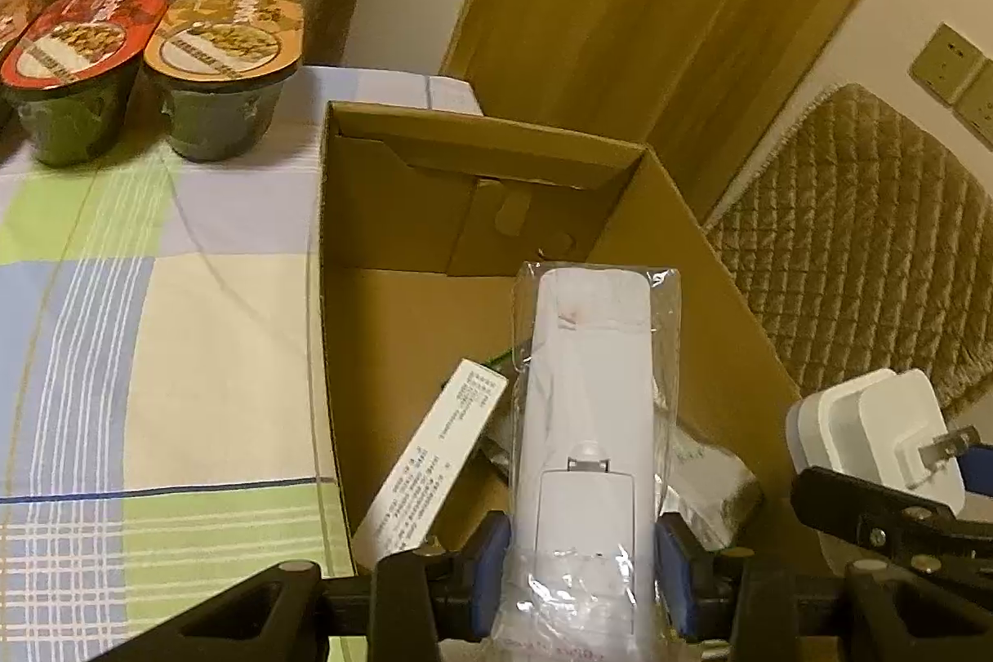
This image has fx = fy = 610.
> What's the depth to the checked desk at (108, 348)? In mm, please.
~278 mm
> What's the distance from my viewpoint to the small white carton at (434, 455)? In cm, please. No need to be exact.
~25 cm
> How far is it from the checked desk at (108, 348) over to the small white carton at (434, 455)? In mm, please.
~224 mm
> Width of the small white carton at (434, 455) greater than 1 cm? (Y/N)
Y
